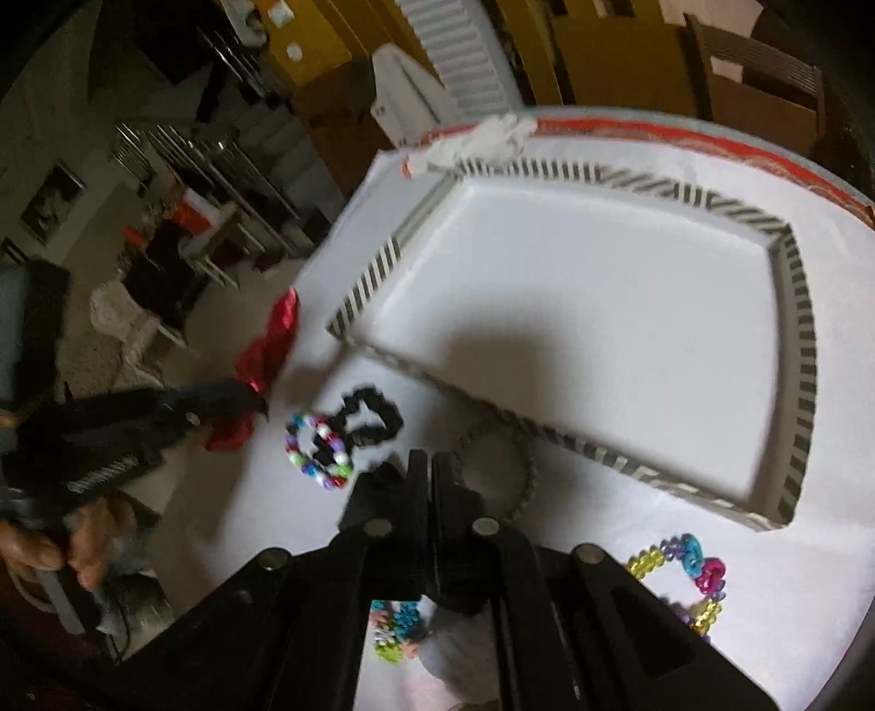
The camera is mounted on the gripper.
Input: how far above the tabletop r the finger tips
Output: 74 mm
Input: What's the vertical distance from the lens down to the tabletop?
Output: 194 mm
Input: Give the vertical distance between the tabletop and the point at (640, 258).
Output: 0 mm
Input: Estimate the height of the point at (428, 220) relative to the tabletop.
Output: 19 mm
